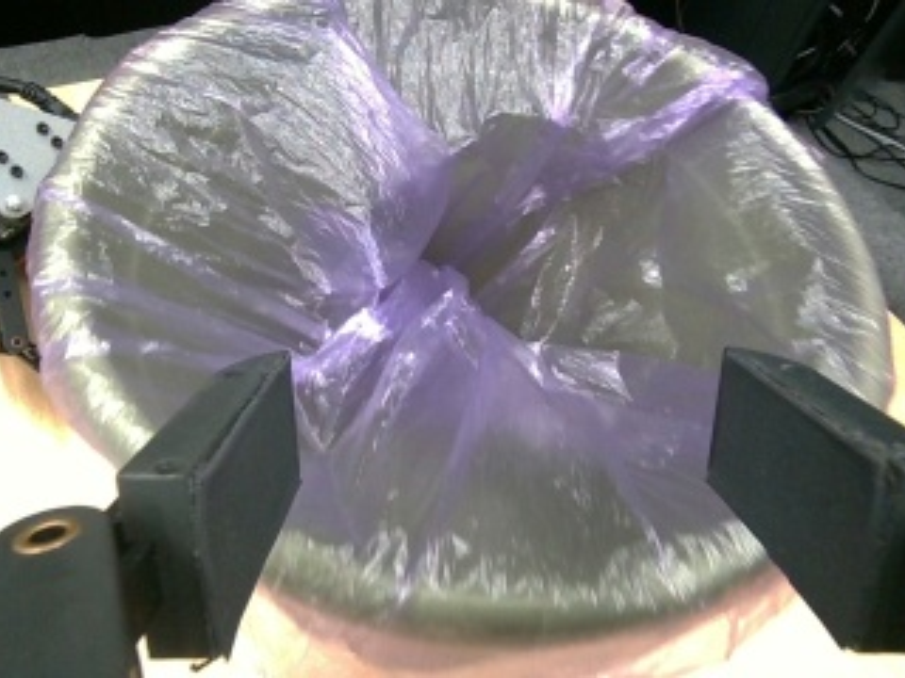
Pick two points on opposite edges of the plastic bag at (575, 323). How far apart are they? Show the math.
True size: about 21.3 cm
Endpoints: (35, 323), (883, 323)
Size in the image = 883 - 35 = 848 px
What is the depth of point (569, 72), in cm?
21.8
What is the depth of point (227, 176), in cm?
17.6
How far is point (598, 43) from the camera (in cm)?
21.7
